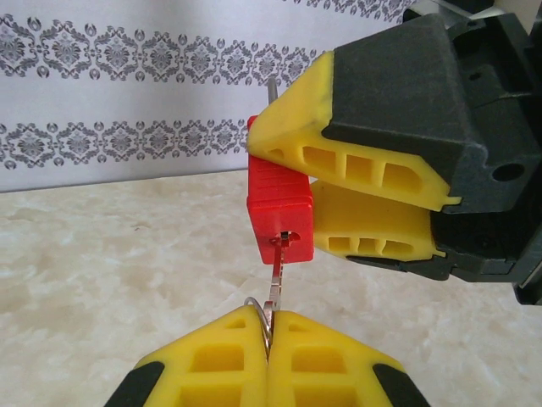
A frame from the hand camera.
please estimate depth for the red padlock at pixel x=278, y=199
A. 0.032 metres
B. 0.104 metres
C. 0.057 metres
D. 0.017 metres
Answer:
B.
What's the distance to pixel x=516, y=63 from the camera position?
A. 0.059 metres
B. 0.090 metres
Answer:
B.
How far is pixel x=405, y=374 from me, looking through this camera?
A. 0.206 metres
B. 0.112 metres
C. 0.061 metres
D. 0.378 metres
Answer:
C.
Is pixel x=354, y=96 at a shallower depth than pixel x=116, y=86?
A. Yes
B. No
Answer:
A.
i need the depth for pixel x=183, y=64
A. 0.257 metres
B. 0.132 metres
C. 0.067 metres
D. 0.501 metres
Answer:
D.
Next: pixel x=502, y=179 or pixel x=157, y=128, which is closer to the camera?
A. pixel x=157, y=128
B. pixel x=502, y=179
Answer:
B.
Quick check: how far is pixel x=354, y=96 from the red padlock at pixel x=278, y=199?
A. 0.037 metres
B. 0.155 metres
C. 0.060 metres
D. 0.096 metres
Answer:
A.
